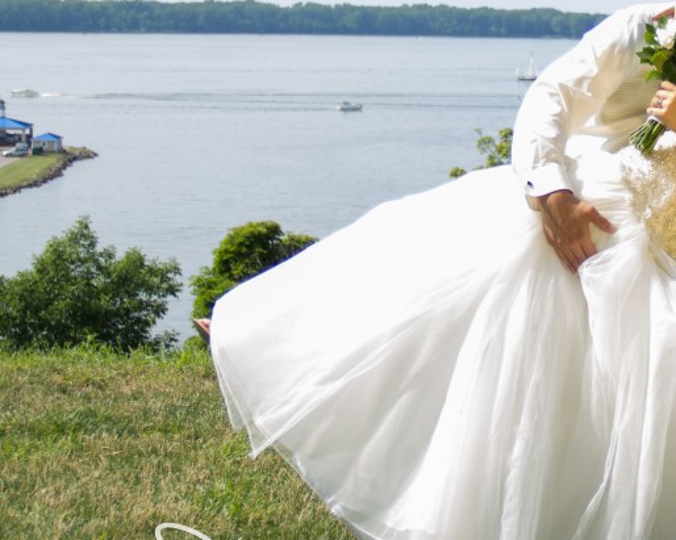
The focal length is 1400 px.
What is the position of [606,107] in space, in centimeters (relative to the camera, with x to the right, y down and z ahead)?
(96, -58, 495)

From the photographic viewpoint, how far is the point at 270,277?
510 cm

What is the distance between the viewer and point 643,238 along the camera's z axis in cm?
457

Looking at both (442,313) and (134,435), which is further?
(134,435)

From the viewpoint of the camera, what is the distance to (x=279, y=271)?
16.8 feet

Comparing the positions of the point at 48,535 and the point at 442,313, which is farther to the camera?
the point at 48,535

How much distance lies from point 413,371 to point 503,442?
0.41m

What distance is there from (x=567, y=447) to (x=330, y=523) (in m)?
2.13

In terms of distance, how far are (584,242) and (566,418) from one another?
23.0 inches

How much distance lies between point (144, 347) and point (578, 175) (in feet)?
29.0

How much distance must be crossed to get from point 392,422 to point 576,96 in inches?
50.8

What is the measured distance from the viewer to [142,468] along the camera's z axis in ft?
23.6

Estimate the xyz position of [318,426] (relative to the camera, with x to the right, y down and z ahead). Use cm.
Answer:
(-6, 51, 461)

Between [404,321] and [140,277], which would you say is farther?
[140,277]

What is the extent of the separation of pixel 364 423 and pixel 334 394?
0.44ft

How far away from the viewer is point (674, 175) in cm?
466

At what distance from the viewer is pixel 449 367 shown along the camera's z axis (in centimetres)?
457

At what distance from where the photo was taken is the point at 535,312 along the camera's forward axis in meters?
4.48

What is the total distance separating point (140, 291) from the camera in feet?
182

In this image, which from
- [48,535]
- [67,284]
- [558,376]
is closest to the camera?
[558,376]

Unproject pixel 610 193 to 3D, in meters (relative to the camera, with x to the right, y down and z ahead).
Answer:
(0.93, -0.26, 4.72)

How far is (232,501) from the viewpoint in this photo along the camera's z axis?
6558mm

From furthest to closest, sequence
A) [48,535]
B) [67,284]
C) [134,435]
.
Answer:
[67,284] → [134,435] → [48,535]
